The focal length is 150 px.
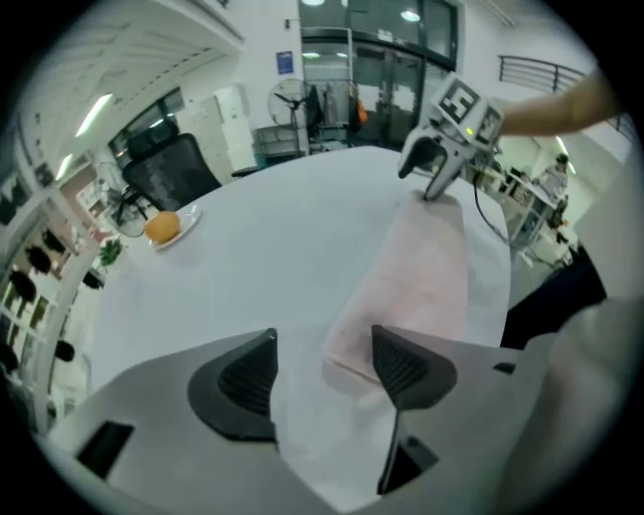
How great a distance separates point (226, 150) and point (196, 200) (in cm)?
301.2

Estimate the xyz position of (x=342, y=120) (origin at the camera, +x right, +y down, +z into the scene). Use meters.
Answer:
(0.419, -2.896, 2.553)

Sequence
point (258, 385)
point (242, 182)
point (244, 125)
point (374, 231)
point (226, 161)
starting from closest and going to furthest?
point (258, 385)
point (374, 231)
point (242, 182)
point (244, 125)
point (226, 161)

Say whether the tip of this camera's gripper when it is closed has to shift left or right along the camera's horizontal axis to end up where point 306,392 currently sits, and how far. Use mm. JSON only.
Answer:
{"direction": "left", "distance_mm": 23}

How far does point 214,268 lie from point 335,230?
0.20 metres

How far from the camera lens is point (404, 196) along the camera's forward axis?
0.32m

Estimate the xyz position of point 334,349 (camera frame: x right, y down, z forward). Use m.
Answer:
(0.012, 0.093, 0.138)

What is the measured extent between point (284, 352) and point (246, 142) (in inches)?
130.14

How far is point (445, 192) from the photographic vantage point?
34.6cm

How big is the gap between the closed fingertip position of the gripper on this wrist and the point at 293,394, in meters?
0.09

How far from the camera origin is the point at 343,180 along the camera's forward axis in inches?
14.39

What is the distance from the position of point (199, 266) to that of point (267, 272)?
12.7cm

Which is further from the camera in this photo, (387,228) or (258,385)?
(387,228)

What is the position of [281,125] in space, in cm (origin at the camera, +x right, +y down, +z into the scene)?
(-77.5, -246.0, 225.2)

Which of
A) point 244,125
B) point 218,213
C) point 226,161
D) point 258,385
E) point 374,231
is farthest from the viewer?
point 226,161

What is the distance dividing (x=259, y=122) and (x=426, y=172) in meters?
3.26

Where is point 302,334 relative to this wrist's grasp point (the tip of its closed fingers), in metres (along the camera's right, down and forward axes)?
(-0.030, 0.030, 0.040)

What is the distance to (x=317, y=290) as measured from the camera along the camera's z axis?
0.597ft

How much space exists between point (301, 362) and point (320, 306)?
64mm

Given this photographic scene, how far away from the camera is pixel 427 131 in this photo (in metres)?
0.18

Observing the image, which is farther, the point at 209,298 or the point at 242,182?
the point at 242,182

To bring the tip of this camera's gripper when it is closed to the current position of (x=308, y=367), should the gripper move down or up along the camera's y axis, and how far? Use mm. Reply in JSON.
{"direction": "down", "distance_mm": 56}

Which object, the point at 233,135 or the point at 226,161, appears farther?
the point at 226,161

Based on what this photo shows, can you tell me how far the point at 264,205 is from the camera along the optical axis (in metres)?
0.31

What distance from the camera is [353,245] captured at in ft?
0.73

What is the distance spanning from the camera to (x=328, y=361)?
0.13m

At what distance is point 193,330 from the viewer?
14.6cm
